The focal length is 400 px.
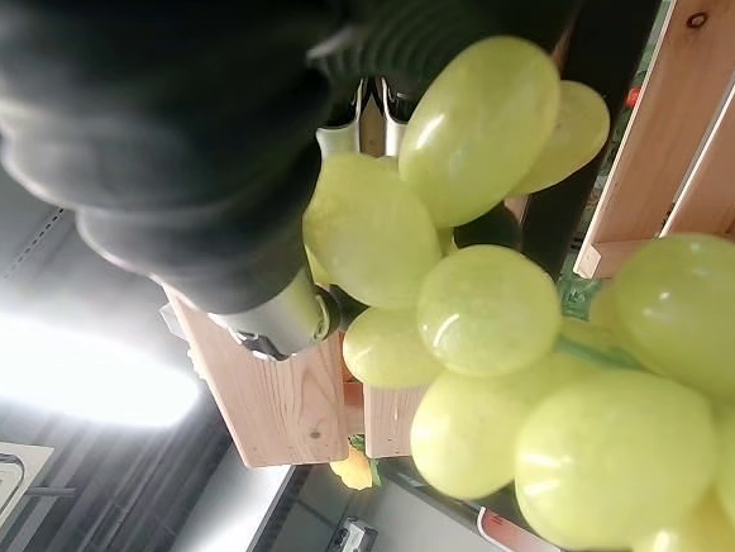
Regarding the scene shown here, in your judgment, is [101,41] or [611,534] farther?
[611,534]

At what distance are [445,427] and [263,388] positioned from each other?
11.9 centimetres

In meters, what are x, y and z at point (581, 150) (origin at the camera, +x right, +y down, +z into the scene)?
(0.050, -0.029, 0.097)

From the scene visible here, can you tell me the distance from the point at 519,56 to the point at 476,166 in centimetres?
1.8

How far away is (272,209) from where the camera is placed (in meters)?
0.066

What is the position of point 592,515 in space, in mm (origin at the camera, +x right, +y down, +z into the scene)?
(37, 40, 67)

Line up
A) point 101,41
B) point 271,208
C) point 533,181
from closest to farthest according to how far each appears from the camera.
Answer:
1. point 101,41
2. point 271,208
3. point 533,181

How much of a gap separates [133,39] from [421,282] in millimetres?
64

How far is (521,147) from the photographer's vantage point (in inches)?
2.98

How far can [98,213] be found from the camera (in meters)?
0.058

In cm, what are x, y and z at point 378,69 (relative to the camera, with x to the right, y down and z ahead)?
(0.2, -3.6, 7.2)

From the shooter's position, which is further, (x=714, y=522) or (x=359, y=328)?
(x=359, y=328)

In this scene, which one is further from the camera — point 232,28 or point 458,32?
point 458,32

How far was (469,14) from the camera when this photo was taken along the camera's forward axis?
6.6cm

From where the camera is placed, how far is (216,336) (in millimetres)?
161

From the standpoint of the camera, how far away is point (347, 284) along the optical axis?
0.091 metres

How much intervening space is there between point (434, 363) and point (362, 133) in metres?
0.104

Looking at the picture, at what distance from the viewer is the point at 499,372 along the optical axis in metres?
0.079

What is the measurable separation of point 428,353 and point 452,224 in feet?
0.109

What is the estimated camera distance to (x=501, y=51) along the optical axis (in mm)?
70

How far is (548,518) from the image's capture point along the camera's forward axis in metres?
0.071

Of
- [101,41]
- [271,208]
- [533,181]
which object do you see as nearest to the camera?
[101,41]

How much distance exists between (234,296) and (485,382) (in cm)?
5.4
